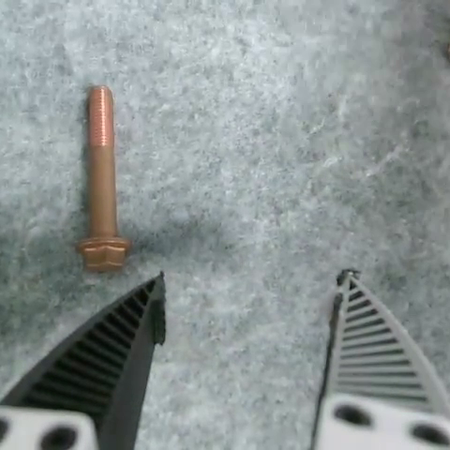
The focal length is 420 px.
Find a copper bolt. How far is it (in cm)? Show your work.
Position in the image: (103, 178)
Edge pixels: (104, 86), (104, 271)
Size in the image = 271 − 86 = 185 px
Physical size ≈ 7.6 cm
Distance from the camera = focal length × physical size / size in the image = 420 × 7.6 / 185 = 17.3 cm
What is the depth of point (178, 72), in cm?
18.6
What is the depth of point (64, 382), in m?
0.089
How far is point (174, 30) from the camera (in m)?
0.191
